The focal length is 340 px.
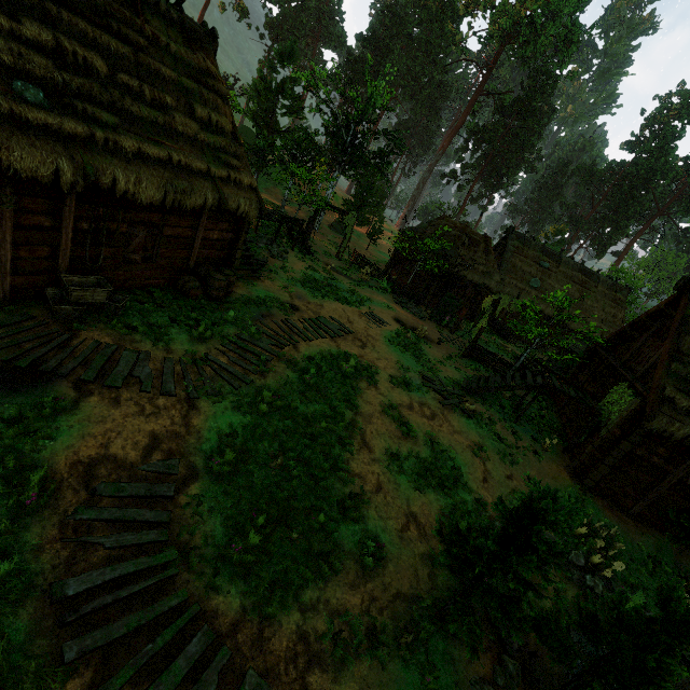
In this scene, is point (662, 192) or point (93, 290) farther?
point (662, 192)

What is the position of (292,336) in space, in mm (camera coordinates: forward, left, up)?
(12711, 1927, 298)

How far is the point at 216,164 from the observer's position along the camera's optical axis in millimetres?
11258

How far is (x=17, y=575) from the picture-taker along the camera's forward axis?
4.59m

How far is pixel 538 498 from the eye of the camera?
5332mm

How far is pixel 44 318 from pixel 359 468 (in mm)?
8396

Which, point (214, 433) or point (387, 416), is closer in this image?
point (214, 433)

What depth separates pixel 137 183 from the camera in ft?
28.6

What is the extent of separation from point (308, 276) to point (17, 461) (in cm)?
1518

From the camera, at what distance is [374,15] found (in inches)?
2618

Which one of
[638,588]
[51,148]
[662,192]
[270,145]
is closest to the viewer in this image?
[51,148]

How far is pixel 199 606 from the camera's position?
17.0 feet

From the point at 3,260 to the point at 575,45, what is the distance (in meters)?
67.2

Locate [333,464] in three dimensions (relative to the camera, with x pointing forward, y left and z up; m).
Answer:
(8.54, 0.28, -2.95)

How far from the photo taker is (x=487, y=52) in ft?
215

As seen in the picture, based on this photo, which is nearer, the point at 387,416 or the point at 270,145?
the point at 387,416

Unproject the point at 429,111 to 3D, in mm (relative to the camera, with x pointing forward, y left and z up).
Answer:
(61219, -15018, 41418)

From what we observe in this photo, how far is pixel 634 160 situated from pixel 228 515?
7501cm

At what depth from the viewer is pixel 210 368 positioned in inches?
362

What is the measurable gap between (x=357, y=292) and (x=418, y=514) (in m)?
14.7

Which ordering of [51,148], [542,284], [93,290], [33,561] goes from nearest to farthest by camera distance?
1. [33,561]
2. [51,148]
3. [93,290]
4. [542,284]

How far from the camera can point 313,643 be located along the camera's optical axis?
5.48 meters

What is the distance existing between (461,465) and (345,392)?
14.5 ft
